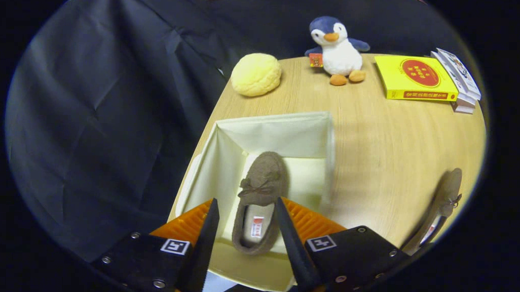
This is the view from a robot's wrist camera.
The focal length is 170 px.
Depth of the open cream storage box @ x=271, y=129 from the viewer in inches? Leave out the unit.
10.6
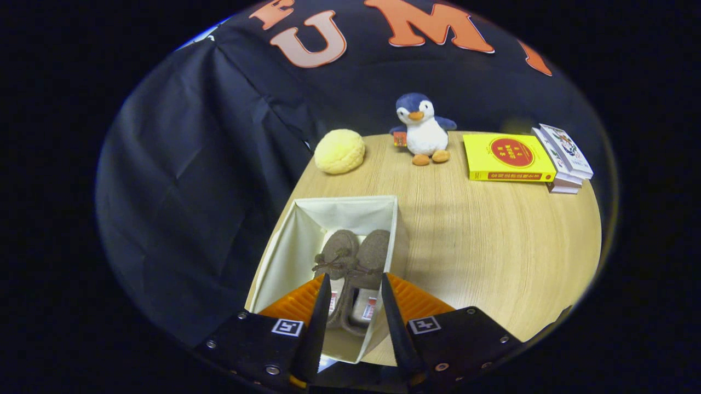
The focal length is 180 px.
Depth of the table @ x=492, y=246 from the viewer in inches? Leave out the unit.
11.5
